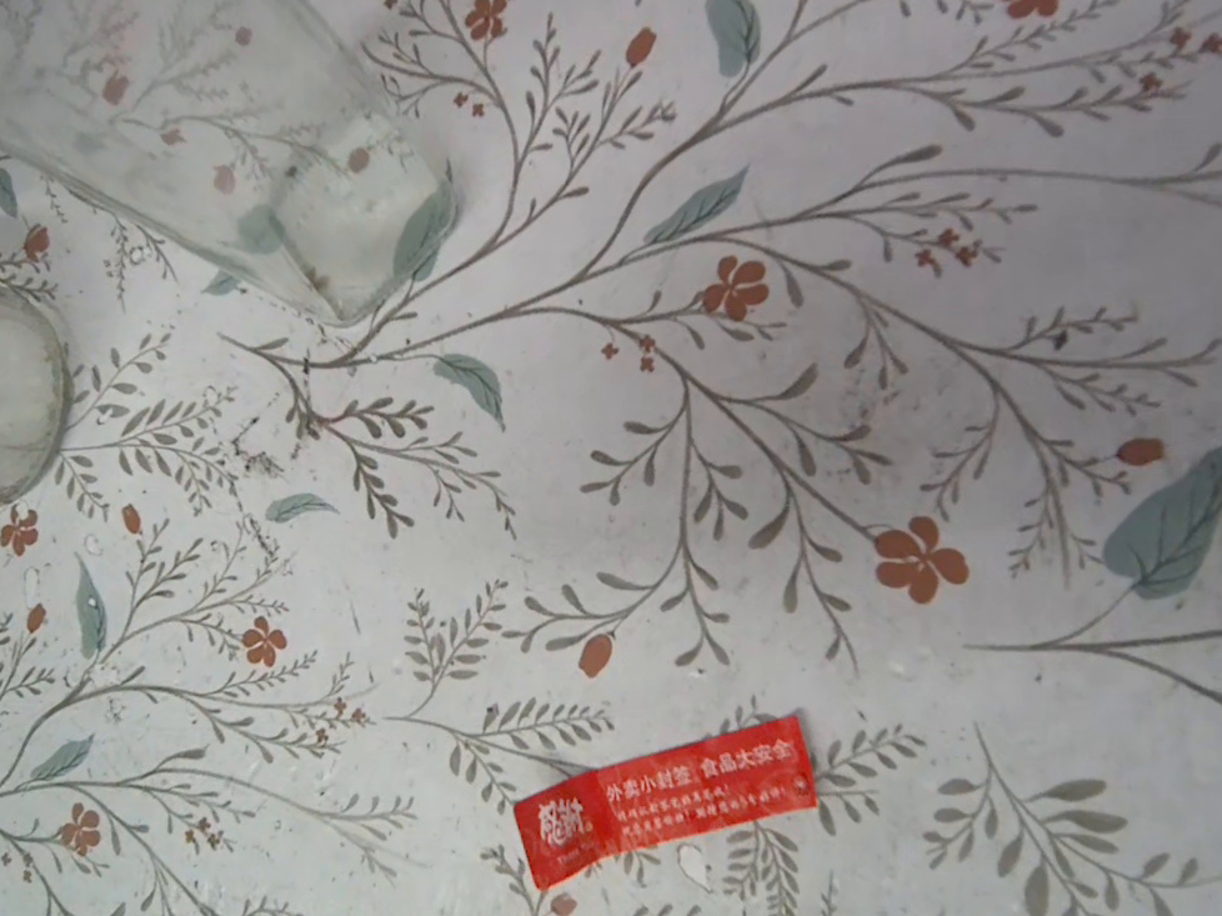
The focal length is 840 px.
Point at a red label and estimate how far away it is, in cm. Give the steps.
Pixel: (729, 780)
Edges: (523, 843), (808, 757)
Apparent span = sqrt((808 - 523)**2 + (843 - 757)**2) = 298 px
Real span ~ 7.3 cm
Distance = focal length * real span / apparent span = 840 * 7.3 / 298 = 20.6 cm
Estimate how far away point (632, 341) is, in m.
0.225
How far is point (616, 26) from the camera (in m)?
0.233
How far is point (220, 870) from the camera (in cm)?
25.6
